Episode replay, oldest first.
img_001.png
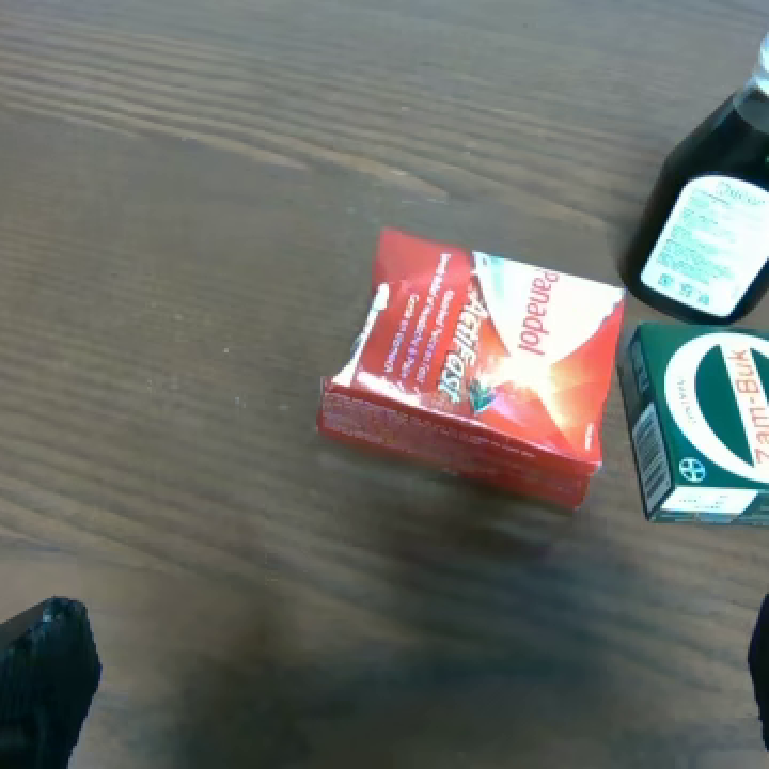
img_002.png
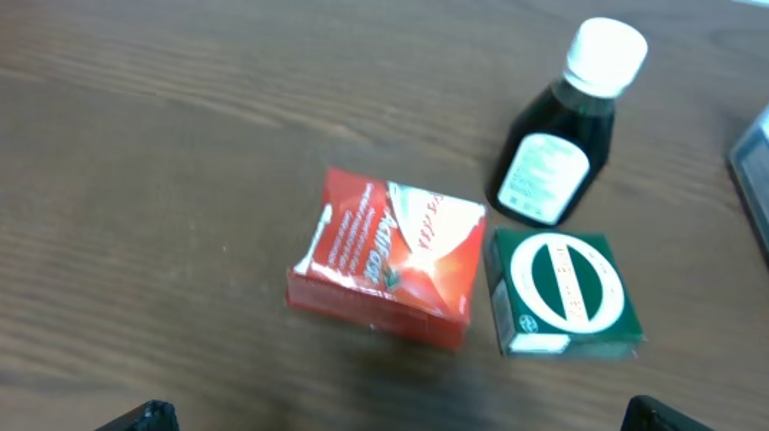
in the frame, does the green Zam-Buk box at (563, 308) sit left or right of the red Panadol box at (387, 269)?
Right

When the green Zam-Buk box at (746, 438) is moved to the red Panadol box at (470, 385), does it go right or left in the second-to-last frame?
Left

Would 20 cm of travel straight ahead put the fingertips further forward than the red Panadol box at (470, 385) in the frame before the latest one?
Yes

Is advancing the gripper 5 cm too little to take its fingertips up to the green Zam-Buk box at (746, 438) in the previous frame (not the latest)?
Yes

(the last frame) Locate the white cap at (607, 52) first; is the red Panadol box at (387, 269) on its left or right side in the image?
Left

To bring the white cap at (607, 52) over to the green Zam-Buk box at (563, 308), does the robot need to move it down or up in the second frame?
Down

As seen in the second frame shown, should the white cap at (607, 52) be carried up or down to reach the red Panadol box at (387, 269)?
Down

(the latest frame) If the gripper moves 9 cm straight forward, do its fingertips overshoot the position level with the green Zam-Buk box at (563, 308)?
No

